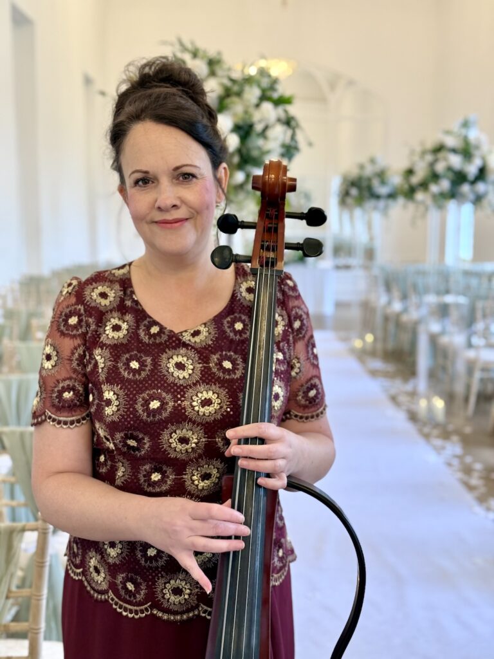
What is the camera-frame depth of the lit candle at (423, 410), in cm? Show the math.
Edge pixels: (422, 396), (422, 420)
Real size across the view ~ 18.5 cm
Size in pixels = 420 - 396 = 24 px
Focal length ~ 710 px
Distance = focal length * real size / size in pixels = 710 * 18.5 / 24 = 547.3 cm
